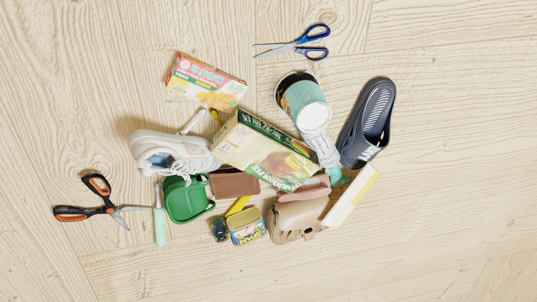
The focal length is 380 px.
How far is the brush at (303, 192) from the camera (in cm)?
102.6
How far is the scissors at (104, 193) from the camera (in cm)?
93.8
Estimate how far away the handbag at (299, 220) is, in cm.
108.7
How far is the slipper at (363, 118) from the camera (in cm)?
96.5
